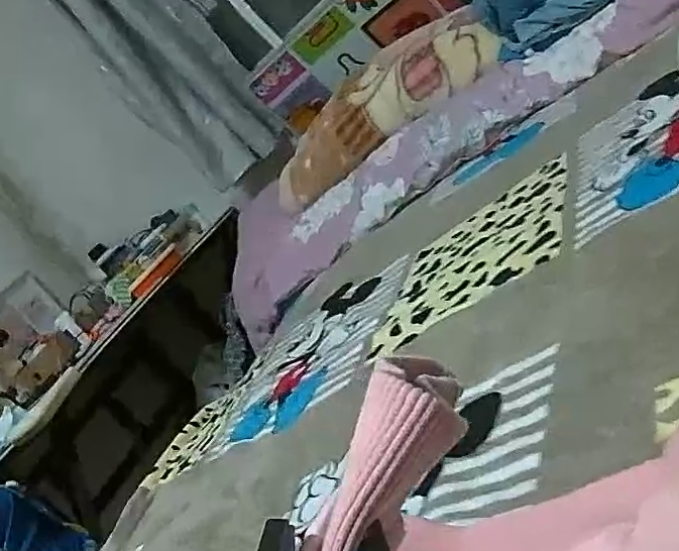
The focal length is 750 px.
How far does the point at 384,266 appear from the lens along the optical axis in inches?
44.12

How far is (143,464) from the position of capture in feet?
6.939

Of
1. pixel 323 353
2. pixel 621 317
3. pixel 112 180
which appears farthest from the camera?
pixel 112 180

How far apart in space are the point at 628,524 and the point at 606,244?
0.332 metres

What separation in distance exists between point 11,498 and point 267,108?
112.4 centimetres

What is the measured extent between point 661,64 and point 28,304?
1.890m

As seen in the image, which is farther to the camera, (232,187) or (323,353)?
(232,187)

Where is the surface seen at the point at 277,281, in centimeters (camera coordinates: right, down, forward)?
(-13.0, 1.1, 158.5)

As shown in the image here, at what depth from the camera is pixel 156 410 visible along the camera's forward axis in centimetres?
232.4

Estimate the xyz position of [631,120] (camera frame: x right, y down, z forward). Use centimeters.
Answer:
(34.0, -18.7, 82.3)

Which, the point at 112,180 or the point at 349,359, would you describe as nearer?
the point at 349,359

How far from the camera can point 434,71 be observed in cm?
135.2

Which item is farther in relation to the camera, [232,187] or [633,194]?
[232,187]

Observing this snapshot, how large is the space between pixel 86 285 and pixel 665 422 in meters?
2.237

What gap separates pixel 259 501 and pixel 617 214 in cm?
43.6

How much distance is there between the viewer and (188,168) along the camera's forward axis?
205.6 cm

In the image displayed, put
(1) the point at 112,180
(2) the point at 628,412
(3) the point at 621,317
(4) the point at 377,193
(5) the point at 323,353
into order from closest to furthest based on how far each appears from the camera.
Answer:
(2) the point at 628,412 → (3) the point at 621,317 → (5) the point at 323,353 → (4) the point at 377,193 → (1) the point at 112,180

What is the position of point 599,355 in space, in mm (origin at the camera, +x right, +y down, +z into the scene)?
(171, 50, 471)

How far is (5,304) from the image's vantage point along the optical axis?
6.712 ft

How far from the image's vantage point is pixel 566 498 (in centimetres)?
36.9

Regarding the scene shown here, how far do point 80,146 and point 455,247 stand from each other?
1.549 metres

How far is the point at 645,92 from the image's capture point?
0.861 metres

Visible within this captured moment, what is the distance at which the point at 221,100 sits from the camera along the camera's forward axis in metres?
1.843
